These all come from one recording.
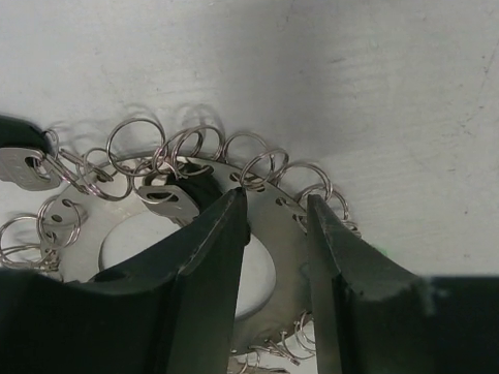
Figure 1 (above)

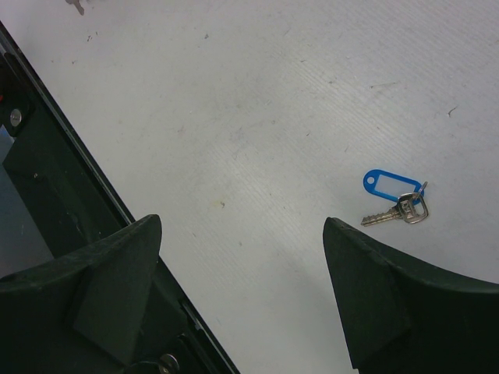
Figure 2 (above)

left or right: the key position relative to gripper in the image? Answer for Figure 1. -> Left.
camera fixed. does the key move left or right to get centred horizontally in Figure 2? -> Left.
